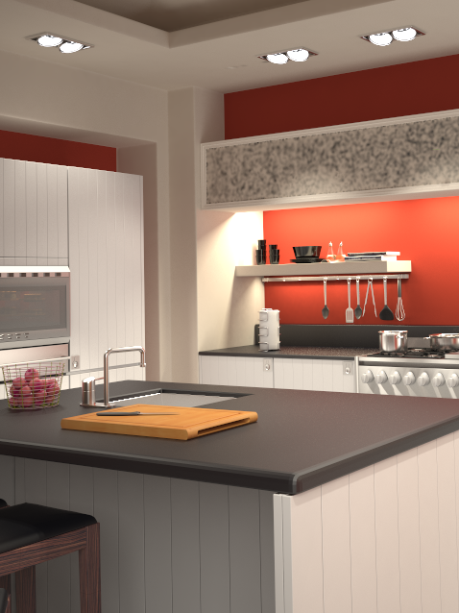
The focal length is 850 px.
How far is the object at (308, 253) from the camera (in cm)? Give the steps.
Edges: (292, 248), (321, 247)
True size ≈ 23.2 cm
Size in pixels = √((321 − 292)² + (248 − 247)²) = 29 px
Depth = focal length × true size / size in pixels = 850 × 23.2 / 29 = 680.0 cm
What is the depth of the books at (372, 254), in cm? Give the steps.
Edges: (345, 256), (400, 254)
True size ≈ 40.3 cm
Size in pixels = √((400 − 345)² + (256 − 254)²) = 55 px
Depth = focal length × true size / size in pixels = 850 × 40.3 / 55 = 622.8 cm
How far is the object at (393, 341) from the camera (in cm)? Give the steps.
Edges: (379, 341), (407, 341)
True size ≈ 18.9 cm
Size in pixels = 407 − 379 = 28 px
Depth = focal length × true size / size in pixels = 850 × 18.9 / 28 = 573.7 cm
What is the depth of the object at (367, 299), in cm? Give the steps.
Edges: (371, 277), (363, 317)
True size ≈ 31.5 cm
Size in pixels = √((371 − 363)² + (317 − 277)²) = 41 px
Depth = focal length × true size / size in pixels = 850 × 31.5 / 41 = 653.0 cm
